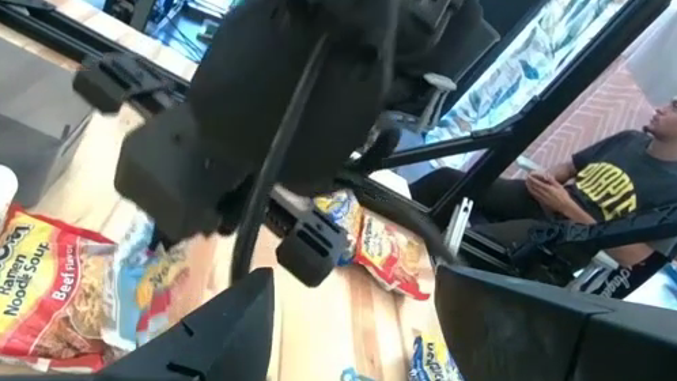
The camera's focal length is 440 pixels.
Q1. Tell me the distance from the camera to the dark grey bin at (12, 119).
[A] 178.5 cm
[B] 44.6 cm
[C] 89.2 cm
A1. [B]

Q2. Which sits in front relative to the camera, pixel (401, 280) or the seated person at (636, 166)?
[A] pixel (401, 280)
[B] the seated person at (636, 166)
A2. [A]

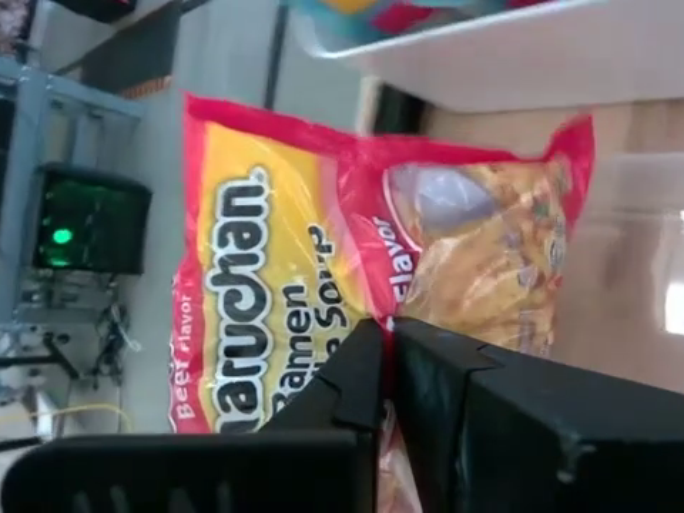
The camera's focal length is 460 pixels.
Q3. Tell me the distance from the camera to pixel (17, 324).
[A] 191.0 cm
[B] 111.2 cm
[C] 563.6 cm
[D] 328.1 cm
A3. [A]

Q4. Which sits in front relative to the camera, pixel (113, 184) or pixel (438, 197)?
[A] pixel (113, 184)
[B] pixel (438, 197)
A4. [B]

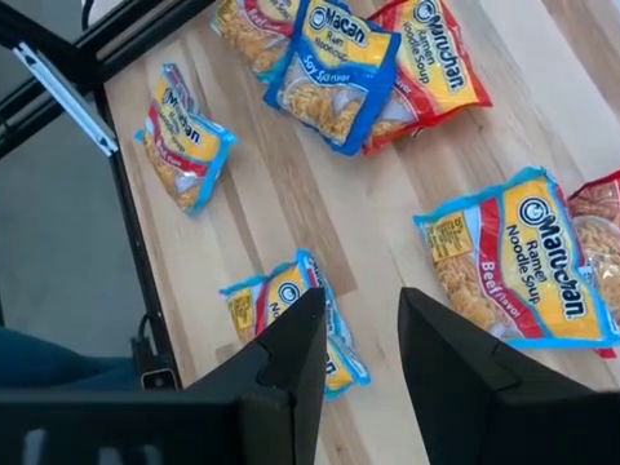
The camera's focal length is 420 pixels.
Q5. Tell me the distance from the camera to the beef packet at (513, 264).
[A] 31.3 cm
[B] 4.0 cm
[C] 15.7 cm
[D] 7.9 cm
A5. [A]

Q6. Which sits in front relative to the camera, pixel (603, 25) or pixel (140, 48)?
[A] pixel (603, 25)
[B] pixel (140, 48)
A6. [A]

